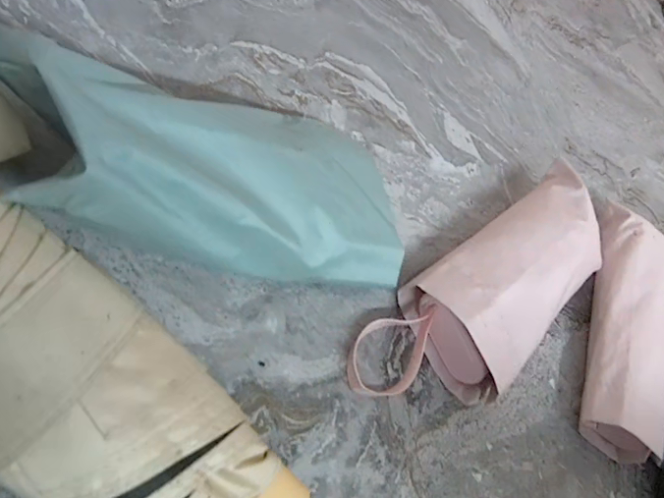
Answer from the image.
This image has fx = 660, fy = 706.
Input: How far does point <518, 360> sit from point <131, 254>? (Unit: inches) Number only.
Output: 7.5
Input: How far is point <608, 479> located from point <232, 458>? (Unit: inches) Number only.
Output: 11.1
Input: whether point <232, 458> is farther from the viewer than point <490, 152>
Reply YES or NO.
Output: NO
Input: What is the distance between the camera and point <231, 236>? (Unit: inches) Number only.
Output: 10.6
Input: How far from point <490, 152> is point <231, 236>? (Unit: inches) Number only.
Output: 9.0
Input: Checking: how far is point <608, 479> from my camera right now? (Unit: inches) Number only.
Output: 15.9
